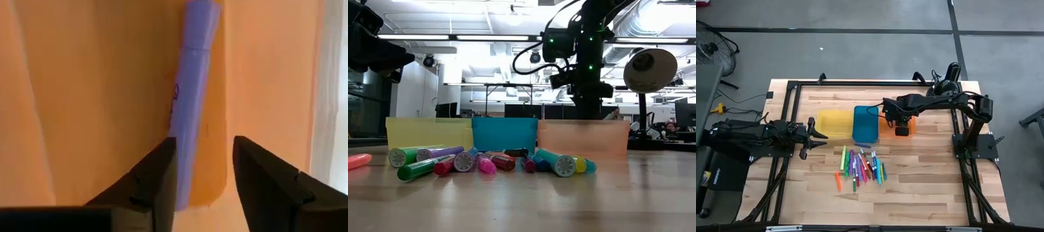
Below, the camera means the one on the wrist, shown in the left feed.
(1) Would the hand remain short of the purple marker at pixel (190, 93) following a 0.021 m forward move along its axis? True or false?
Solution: True.
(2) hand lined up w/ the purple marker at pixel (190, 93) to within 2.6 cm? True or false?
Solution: True.
